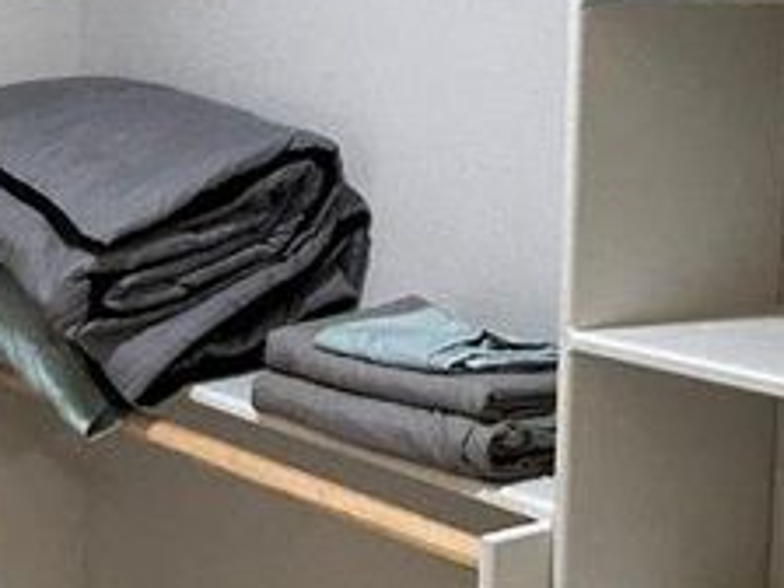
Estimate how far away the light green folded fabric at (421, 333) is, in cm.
169.1
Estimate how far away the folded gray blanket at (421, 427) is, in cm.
160.0
